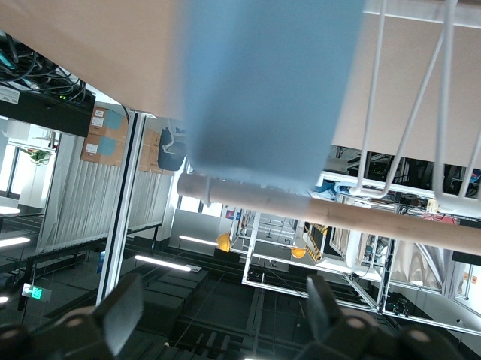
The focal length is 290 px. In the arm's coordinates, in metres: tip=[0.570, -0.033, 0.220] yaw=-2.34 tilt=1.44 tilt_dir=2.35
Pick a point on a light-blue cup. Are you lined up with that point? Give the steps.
Light-blue cup: at (262, 90)
Going straight down, the gripper lands: above the image
Error right in the image ≈ -0.001 m
Error up in the image ≈ 0.042 m (measured parallel to the ground, though from here the point appears below the landing spot)
Image right, in the arm's axes = (cos(yaw), sin(yaw)) = (cos(-2.34), sin(-2.34)) = (-0.696, -0.718)
Image up, in the arm's axes = (-sin(yaw), cos(yaw)) = (0.718, -0.696)
Move = error right × image right + error up × image up = -0.001 × (-0.696, -0.718) + 0.042 × (0.718, -0.696) = (0.031, -0.029) m
Goal = tip + move = (0.570, -0.033) + (0.031, -0.029) = (0.601, -0.062) m
Distance to move = √(0.031² + (-0.029)²) = 0.042 m
Lined up (within 0.02 m)? 0.042 ≥ 0.02, so no
